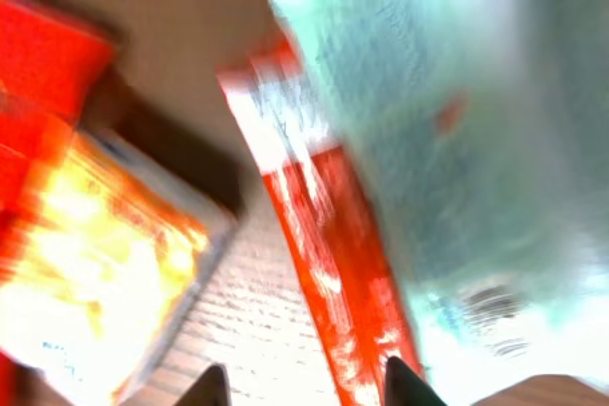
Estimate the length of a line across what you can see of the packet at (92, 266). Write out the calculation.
True span ≈ 7.3 cm
Opposite edges: (29, 367), (156, 166)
Span in the image = √((156 − 29)² + (367 − 166)²) = 238 px
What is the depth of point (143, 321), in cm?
11.9
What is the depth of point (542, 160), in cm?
9.8
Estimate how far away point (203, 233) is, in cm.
11.5
